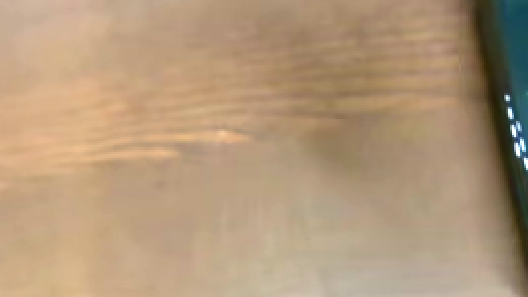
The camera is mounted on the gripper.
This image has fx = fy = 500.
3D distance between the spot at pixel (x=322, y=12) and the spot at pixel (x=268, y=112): 9 centimeters
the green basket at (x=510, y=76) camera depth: 30 centimeters
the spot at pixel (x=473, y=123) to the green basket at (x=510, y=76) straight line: 7 centimeters
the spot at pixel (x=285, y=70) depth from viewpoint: 41 centimeters
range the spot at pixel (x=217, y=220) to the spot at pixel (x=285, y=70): 13 centimeters
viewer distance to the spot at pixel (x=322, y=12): 41 centimeters
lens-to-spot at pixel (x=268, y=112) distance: 40 centimeters
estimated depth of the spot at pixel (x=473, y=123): 37 centimeters
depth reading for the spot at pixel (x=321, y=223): 37 centimeters
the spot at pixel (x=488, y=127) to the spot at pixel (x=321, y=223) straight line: 14 centimeters
